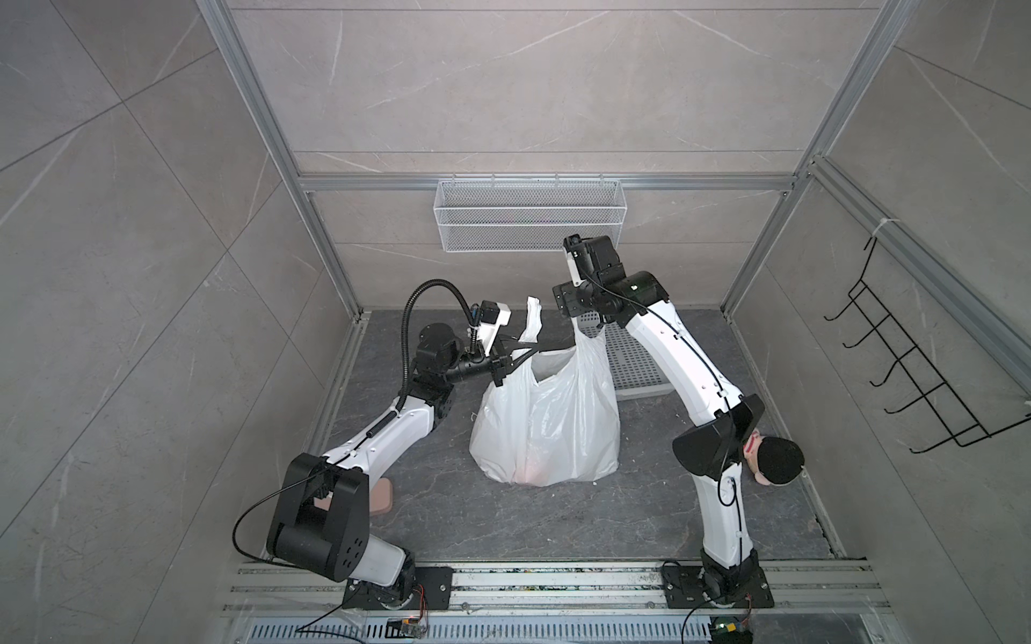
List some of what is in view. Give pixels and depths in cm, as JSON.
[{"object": "white plastic bag", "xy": [551, 417], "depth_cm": 82.0}, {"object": "pink rectangular block", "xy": [382, 492], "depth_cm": 85.3}, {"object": "aluminium mounting rail", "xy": [255, 590], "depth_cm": 76.4}, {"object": "black wire hook rack", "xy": [964, 430], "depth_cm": 59.5}]
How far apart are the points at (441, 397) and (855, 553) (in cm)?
91.0
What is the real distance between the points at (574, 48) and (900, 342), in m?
0.818
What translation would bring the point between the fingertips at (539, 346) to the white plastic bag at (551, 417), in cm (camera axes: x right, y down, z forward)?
2.9, 14.9, 7.8
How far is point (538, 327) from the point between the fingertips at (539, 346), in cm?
5.2
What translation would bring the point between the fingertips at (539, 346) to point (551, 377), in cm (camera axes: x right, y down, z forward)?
2.9, 6.4, 7.7
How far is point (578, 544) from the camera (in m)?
0.806
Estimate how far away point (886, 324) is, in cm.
73.3
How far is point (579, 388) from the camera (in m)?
0.834
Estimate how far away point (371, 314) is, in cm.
122.8
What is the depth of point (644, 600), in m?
0.745
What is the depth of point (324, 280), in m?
1.102
